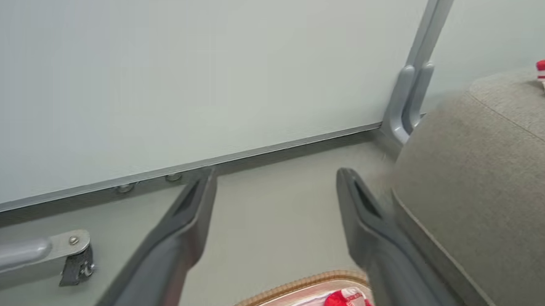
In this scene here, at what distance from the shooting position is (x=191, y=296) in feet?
1.61

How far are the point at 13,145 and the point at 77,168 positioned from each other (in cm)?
10.2

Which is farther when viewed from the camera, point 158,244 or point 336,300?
point 336,300

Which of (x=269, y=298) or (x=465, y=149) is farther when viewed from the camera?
(x=465, y=149)

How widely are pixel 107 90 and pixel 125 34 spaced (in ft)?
0.31

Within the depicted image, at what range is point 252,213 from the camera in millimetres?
637

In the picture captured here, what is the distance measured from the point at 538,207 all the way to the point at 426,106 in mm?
556

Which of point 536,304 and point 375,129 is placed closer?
point 536,304

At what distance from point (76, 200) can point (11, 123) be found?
24.0 centimetres

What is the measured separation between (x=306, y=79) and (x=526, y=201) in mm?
410

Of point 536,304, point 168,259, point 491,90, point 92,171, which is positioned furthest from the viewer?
point 92,171

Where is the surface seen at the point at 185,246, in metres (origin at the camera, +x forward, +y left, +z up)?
(0.078, 0.023, -0.025)

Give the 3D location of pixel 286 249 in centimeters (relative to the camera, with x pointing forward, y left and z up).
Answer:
(57.7, -2.9, -18.6)

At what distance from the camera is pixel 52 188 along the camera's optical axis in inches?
21.00

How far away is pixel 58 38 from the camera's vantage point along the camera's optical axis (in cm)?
39.9

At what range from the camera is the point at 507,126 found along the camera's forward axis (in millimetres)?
380

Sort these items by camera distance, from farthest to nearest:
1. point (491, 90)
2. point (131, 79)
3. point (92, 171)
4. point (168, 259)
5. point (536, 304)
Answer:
point (92, 171), point (131, 79), point (491, 90), point (536, 304), point (168, 259)

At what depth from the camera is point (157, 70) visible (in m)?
0.48

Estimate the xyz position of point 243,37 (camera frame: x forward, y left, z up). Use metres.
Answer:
(0.508, 0.047, 0.195)

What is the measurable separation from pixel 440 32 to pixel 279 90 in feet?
1.34

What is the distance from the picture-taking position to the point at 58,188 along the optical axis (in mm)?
539

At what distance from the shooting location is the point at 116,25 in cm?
41.8

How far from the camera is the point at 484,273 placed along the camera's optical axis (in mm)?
405
